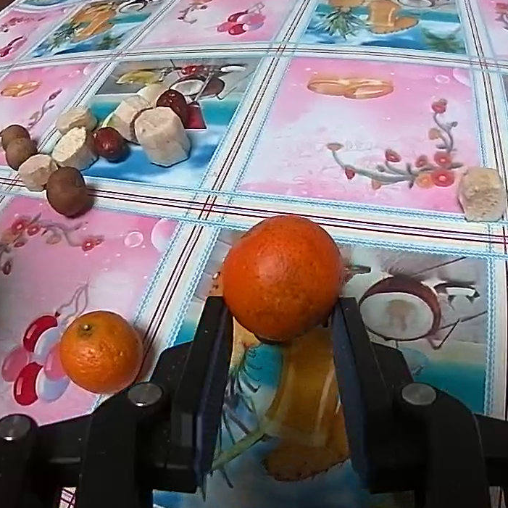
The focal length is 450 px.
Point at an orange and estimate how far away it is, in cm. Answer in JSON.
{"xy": [284, 267], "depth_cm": 10.7}
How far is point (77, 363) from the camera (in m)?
0.141
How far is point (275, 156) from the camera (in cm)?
23.9
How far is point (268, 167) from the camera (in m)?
0.234
